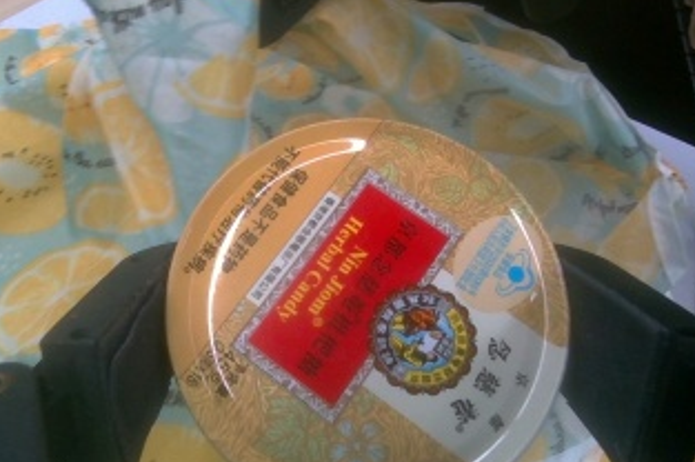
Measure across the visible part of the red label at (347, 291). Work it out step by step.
True size ≈ 3.0 cm
Edge pixels: (290, 374), (406, 208)
Apparent size = √((406 - 290)² + (374 - 208)²) = 203 px
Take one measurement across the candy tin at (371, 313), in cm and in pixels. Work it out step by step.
True size ≈ 5.9 cm
Edge pixels: (167, 313), (567, 313)
Apparent size = 567 - 167 = 400 px
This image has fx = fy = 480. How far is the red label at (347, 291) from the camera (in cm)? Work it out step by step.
Distance from the camera = focal length × true size / apparent size = 480 × 3.0 / 203 = 7.1 cm
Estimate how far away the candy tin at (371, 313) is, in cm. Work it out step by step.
Distance from the camera = focal length × true size / apparent size = 480 × 5.9 / 400 = 7.1 cm
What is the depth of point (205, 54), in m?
0.186
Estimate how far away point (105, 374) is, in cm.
6.0
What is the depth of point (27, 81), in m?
0.293
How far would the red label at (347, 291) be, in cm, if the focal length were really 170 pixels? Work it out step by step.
Distance from the camera = focal length × true size / apparent size = 170 × 3.0 / 203 = 2.5 cm
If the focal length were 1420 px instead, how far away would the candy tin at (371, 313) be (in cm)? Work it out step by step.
Distance from the camera = focal length × true size / apparent size = 1420 × 5.9 / 400 = 20.9 cm
